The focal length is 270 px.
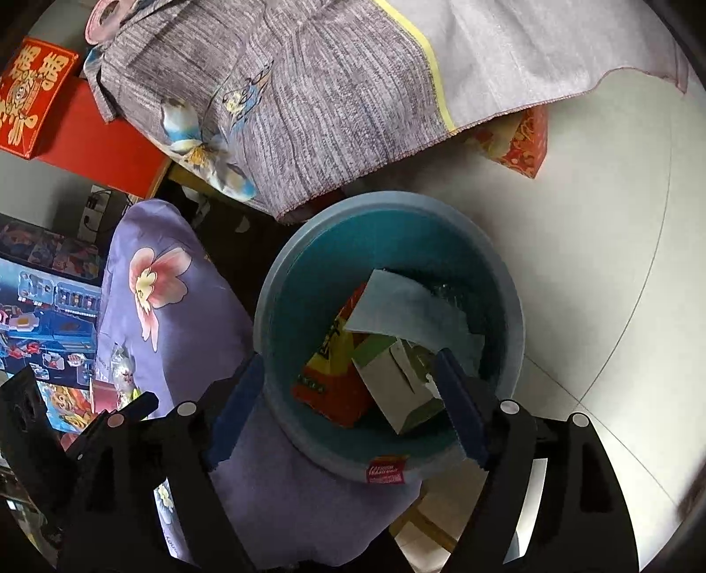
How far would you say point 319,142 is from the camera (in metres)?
0.236

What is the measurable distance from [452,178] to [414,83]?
1.627 ft

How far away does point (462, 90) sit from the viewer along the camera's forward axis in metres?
0.222

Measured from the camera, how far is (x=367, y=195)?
0.219 metres

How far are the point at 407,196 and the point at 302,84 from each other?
0.561 ft

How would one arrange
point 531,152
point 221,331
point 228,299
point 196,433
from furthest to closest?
point 531,152 > point 228,299 > point 221,331 > point 196,433

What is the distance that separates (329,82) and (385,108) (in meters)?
0.066

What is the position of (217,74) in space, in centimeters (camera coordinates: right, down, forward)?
(-22.9, -36.5, 32.4)

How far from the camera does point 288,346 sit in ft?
0.896

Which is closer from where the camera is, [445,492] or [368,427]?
[368,427]

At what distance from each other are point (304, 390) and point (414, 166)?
675mm

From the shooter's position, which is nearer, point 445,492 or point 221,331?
point 221,331

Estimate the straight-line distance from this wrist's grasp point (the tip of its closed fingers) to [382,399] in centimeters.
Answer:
13.2

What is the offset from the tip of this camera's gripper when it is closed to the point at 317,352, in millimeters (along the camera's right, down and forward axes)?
(-36, 39, 163)

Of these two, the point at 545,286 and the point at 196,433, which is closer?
the point at 196,433

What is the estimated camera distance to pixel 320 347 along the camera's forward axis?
0.973 ft

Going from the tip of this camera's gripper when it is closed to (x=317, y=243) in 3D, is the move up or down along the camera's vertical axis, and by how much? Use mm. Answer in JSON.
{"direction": "up", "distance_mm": 74}

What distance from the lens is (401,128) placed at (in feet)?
0.749

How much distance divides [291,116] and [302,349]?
0.832 ft

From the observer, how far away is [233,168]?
1.489ft

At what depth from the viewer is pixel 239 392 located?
0.085 meters

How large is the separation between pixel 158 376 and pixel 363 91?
0.383m

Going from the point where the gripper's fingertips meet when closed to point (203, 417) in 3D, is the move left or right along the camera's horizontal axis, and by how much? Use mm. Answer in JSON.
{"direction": "left", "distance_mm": 46}

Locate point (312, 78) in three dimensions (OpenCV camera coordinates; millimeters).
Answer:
(-38, -213, 221)

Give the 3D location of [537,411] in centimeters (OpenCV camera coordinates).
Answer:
(39.9, 27.1, 42.6)

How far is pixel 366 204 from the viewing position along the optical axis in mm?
220

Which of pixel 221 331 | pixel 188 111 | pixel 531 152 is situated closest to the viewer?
pixel 221 331
